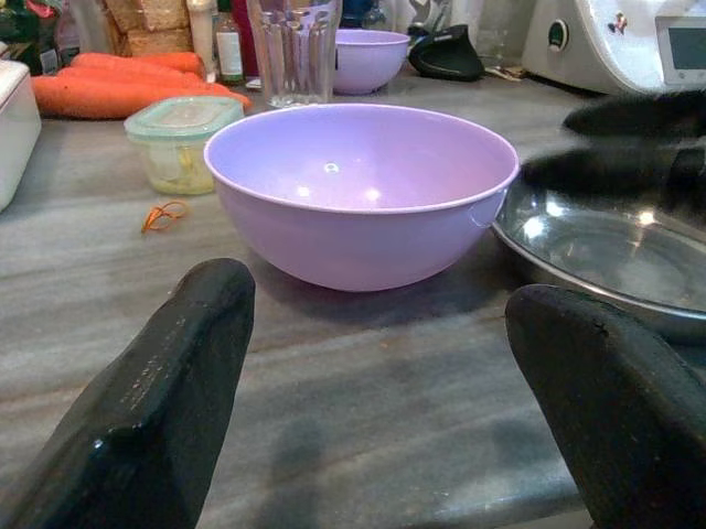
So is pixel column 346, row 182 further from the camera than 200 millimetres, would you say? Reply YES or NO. YES
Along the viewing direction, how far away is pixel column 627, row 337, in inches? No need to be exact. 3
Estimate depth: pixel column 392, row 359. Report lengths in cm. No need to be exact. 18
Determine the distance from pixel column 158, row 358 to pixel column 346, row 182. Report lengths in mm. 213
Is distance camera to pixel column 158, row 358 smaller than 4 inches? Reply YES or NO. YES
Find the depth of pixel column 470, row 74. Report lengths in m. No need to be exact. 0.63
